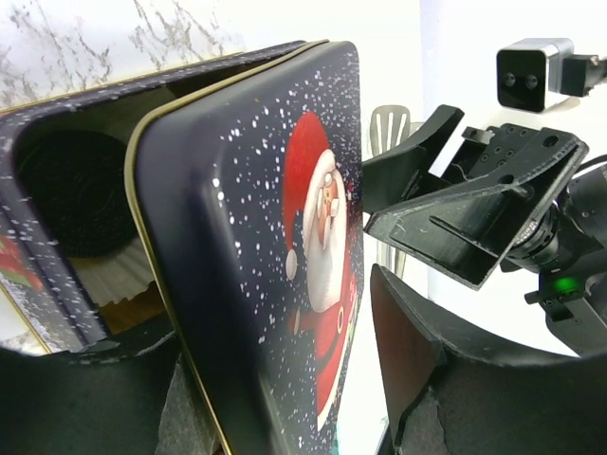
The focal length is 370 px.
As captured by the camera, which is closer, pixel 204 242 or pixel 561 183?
pixel 204 242

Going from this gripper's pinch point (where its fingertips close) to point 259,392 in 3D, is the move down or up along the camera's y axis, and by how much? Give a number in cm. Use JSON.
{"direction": "down", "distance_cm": 2.2}

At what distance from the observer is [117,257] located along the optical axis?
0.521 feet

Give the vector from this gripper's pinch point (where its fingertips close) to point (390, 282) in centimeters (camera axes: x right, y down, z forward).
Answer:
(2.8, -0.1, -2.8)

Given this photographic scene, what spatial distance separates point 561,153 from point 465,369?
0.190 meters

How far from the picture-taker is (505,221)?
21.6cm

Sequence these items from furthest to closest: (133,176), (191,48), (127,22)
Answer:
(191,48) → (127,22) → (133,176)

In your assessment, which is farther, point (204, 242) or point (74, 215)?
point (74, 215)

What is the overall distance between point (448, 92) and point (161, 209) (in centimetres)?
62.0

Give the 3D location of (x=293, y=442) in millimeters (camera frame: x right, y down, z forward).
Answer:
(-5, 67, 117)

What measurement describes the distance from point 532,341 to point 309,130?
809 millimetres

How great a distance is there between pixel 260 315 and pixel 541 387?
6.0 cm

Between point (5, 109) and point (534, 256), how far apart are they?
0.317 meters

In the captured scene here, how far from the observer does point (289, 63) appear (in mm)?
119

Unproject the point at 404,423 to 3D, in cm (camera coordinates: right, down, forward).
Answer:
(2.5, 5.1, 9.7)

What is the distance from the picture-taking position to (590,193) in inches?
10.12

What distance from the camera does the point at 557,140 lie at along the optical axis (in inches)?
8.14

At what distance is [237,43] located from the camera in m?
0.214

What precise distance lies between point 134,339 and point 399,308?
65 millimetres

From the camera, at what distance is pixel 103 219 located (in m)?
0.152

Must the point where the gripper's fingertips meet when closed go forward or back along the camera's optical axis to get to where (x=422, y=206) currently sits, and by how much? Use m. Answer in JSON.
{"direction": "forward", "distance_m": 0.052}

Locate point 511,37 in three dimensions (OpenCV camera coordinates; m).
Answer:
(0.287, -0.272, 0.520)

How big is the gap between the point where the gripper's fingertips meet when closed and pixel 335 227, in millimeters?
24

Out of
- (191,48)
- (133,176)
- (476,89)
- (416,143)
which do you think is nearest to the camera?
(133,176)

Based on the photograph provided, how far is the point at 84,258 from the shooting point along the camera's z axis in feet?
0.485

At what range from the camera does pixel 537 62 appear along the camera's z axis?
234 millimetres

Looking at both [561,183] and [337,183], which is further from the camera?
[561,183]
